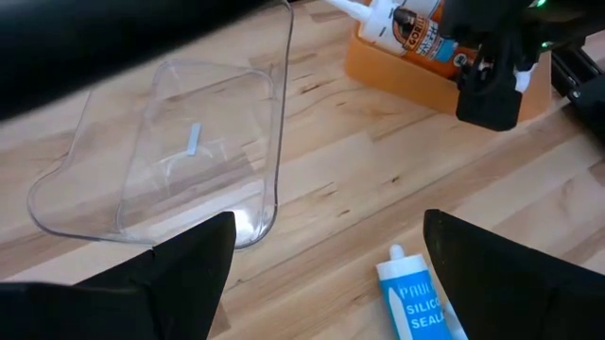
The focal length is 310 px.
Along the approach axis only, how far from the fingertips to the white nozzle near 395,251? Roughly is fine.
around 7 in

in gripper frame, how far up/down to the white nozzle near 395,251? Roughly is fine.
down: 5 in

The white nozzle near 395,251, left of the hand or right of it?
right

